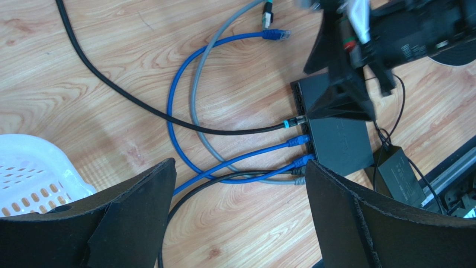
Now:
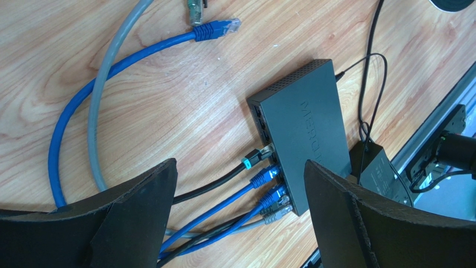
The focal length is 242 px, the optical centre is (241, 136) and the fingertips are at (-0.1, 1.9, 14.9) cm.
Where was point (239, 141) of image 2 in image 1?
[282, 111]
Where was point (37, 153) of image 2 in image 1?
[168, 79]
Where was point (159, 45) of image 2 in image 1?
[241, 36]
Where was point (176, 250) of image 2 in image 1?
[219, 177]
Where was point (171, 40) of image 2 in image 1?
[248, 34]
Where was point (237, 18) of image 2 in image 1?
[289, 30]
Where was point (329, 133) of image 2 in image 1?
[354, 132]
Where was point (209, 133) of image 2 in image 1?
[262, 98]
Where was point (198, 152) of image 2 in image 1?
[253, 109]
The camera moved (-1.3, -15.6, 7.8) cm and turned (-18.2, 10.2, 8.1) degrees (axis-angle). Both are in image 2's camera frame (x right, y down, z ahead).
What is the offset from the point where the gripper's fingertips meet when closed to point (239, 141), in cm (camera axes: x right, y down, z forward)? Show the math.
Same point in image 1: (282, 111)
Lens distortion: small
With the camera's turn undone = (282, 111) rotated by (18.2, -10.2, -8.1) degrees = (230, 26)
Parallax in y = 26 - 141 = -115 px
Pixels from centre = 26 - 136 = -110 px
Depth = (focal length × move down - pixels from centre × move ahead) / parallax = (242 × (-15.6) - (-110) × 7.8) / (-115) = (-3775.2 - (-858)) / (-115) = -2917.2 / (-115) = 25.4 cm
Right of the camera = (x - centre x) × depth / focal length = (239 - 241) × 25.4 / 242 = -0.2 cm
Down from the camera = (y - centre y) × depth / focal length = (141 - 136) × 25.4 / 242 = 0.5 cm
Offset = (right, down, depth) - fingertips = (-0.2, 0.5, 25.4) - (-0.1, 1.9, 14.9) = (-0.1, -1.4, 10.5) cm
Would the fingertips close on that exact spot? no
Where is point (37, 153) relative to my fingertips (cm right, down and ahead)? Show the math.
Same point in image 1: (168, 79)
Lens distortion: small
With the camera's turn undone = (168, 79) rotated by (18.2, -10.2, -8.1) degrees = (88, -4)
Parallax in y = -4 - 153 = -157 px
Pixels from centre = -4 - 136 = -140 px
Depth = (focal length × move down - pixels from centre × move ahead) / parallax = (242 × (-15.6) - (-140) × 7.8) / (-157) = (-3775.2 - (-1092)) / (-157) = -2683.2 / (-157) = 17.1 cm
Right of the camera ≈ -14.6 cm
Down from the camera ≈ 1.3 cm
Offset = (right, down, depth) - fingertips = (-14.6, 1.3, 17.1) - (-0.1, 1.9, 14.9) = (-14.5, -0.6, 2.2) cm
Would the fingertips close on that exact spot? no
